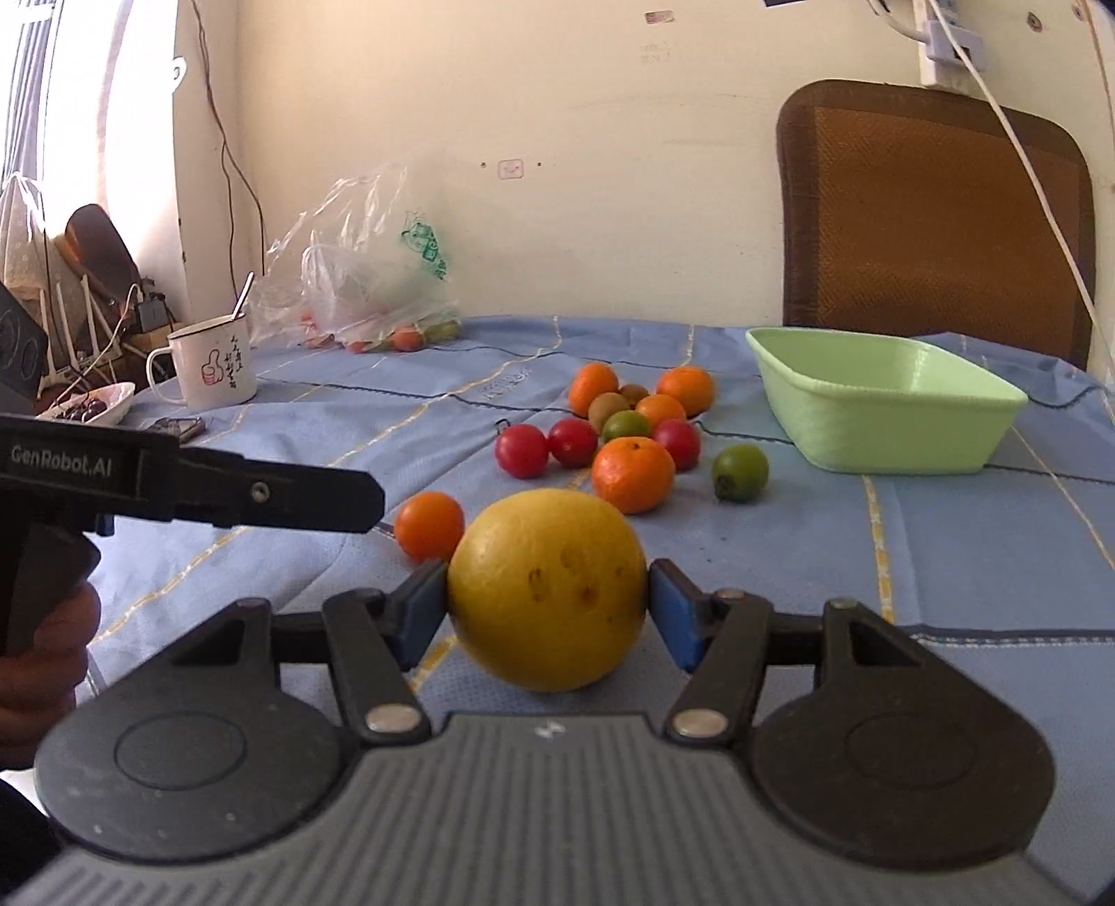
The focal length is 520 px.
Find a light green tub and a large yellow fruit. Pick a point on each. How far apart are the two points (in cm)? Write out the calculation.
Light green tub: pixel (857, 401), depth ≈ 23.1 cm
Large yellow fruit: pixel (548, 573), depth ≈ 11.7 cm
Gap across the image ≈ 16.7 cm
Depth gap = 23.1 - 11.7 = 11.4 cm
Distance = √(gap across the image² + depth gap²) = √(16.7² + 11.4²) = 20.2 cm
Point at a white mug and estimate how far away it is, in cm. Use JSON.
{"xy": [210, 353], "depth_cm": 42.4}
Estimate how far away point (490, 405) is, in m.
0.399
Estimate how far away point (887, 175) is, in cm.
37.4
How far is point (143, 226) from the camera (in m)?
0.712
